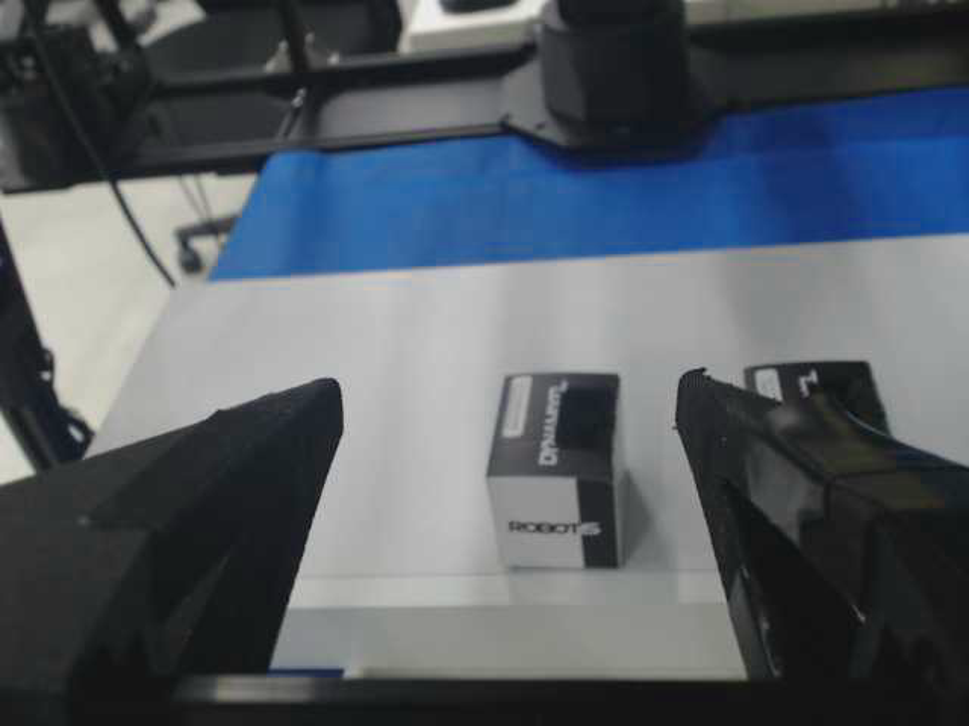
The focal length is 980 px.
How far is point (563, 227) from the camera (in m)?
0.728
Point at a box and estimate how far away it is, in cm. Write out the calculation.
Position in the image: (556, 477)
Edges: (556, 374), (556, 566)
Apparent size = 566 − 374 = 192 px
Actual size ≈ 7.7 cm
Distance from the camera = focal length × actual size / apparent size = 980 × 7.7 / 192 = 39.3 cm
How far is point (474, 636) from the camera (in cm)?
40.3
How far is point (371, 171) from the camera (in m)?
0.833
